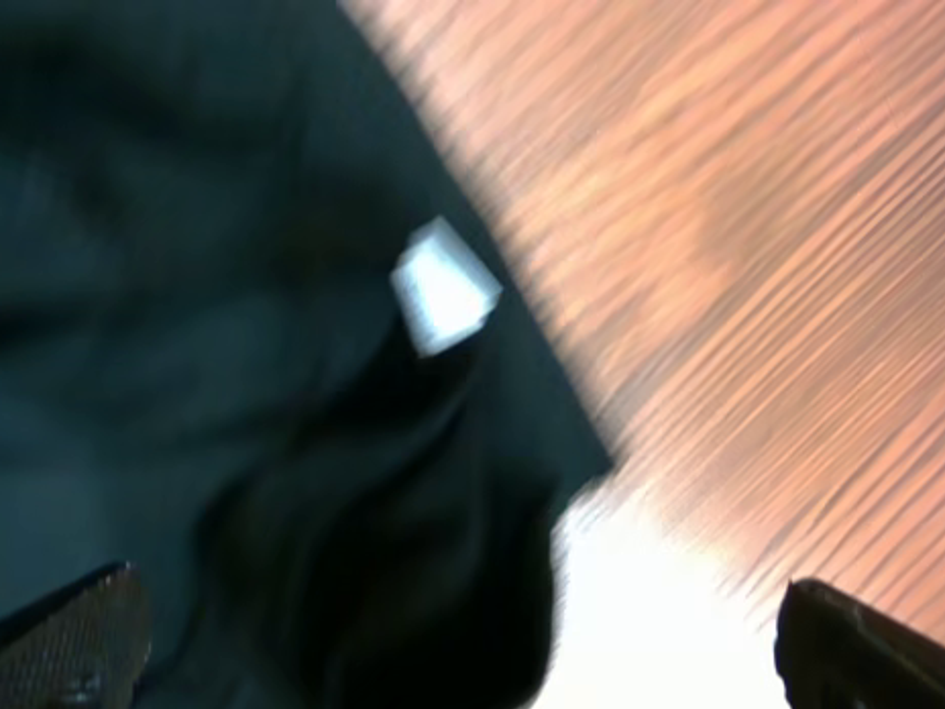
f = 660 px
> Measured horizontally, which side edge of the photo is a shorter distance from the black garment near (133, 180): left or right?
left
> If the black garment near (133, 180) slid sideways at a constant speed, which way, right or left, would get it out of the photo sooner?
left
